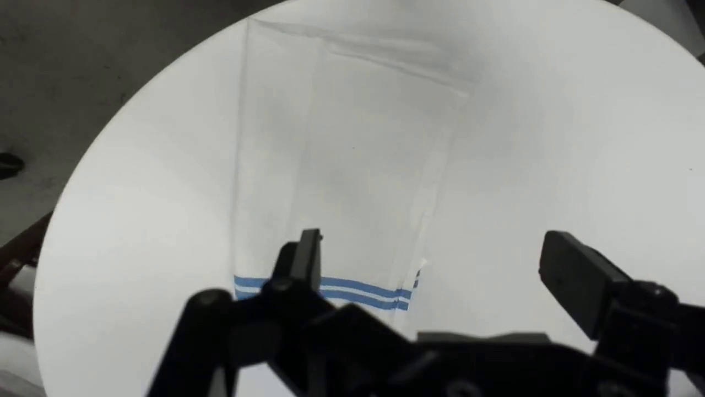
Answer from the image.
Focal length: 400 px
Q: depth of the towel located at 358,154
A: 40.6 centimeters.
Q: Can you tell how far the spot at pixel 339,89 is from the camera?
A: 38.3 centimeters.
Q: Which one is less deep in the scene, the spot at pixel 38,31 or the spot at pixel 581,68?
A: The spot at pixel 581,68.
Q: distance camera the spot at pixel 137,162
A: 39.7 centimeters.
Q: What depth would a depth sensor at the camera report for the spot at pixel 221,239?
A: 42.9 centimeters.
Q: The spot at pixel 366,141 is how far from the camera?
A: 40.2 centimeters.
